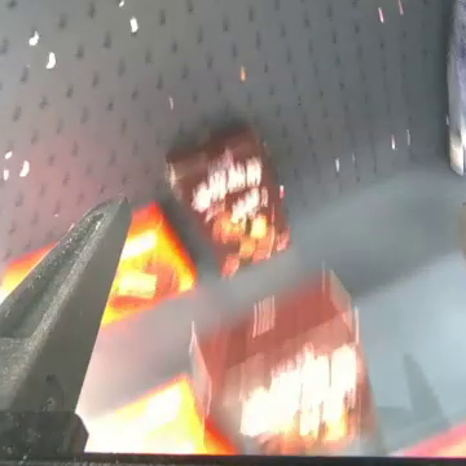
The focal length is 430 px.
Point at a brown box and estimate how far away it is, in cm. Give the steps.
Pixel: (220, 174)
Endpoints: (197, 215), (275, 180)
Size in the image = √((275 - 197)² + (215 - 180)²) = 85 px
True size ≈ 8.5 cm
Distance from the camera = focal length · true size / size in the image = 430 · 8.5 / 85 = 43.0 cm
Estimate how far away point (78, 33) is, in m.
0.342
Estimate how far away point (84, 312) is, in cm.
9.4
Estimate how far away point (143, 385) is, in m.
0.406
